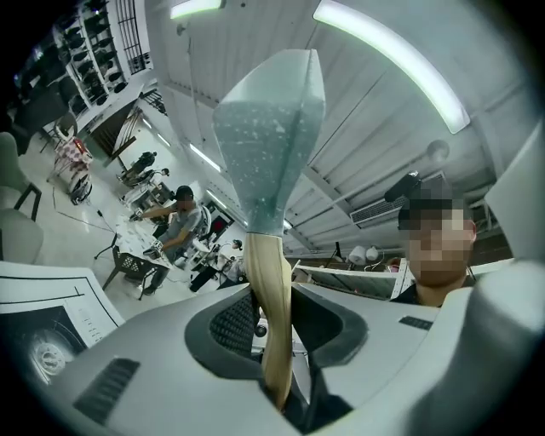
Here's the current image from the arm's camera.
Q1. What's the z-distance of the surface at (169, 277) from the camera, in feet?
A1. 6.6

Q2. Checking: how far is the surface at (332, 220) from my camera right now, in feet?
A2. 7.8

Q3. Which is further off, the surface at (207, 279) or the surface at (207, 149)?
A3. surface at (207, 149)

Q4. Depth reading at the surface at (319, 255), in feet?
A4. 10.3

Q5. I want to know how far the surface at (366, 227) is from the camera. Answer in feet.
A5. 5.4

